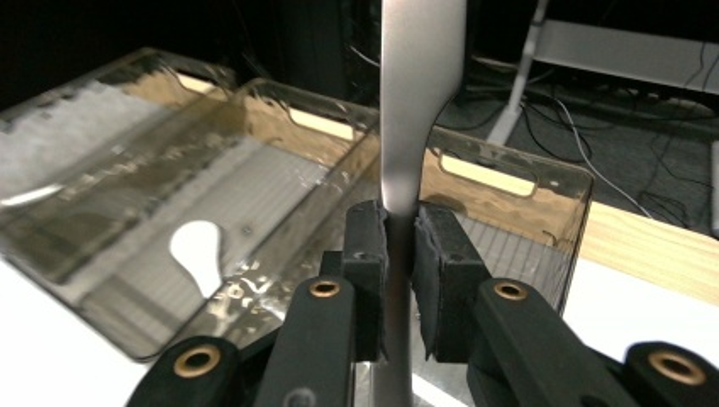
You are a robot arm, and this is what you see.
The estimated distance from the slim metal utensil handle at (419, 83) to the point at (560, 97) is 185cm.
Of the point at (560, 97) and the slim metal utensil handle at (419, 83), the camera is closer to the slim metal utensil handle at (419, 83).
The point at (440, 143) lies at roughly 32cm from the camera.
